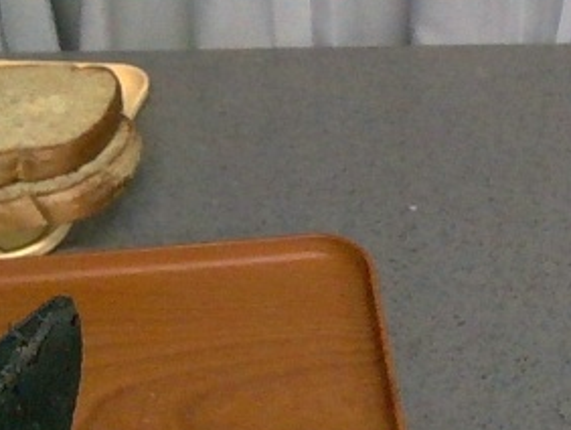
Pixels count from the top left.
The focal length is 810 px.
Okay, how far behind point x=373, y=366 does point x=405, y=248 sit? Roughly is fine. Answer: approx. 7 cm
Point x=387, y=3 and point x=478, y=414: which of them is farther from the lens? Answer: point x=387, y=3
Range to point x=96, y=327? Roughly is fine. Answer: approx. 44 cm
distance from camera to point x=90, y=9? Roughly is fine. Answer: approx. 67 cm
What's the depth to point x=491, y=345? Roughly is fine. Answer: approx. 41 cm
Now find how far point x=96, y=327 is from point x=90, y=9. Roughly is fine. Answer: approx. 34 cm
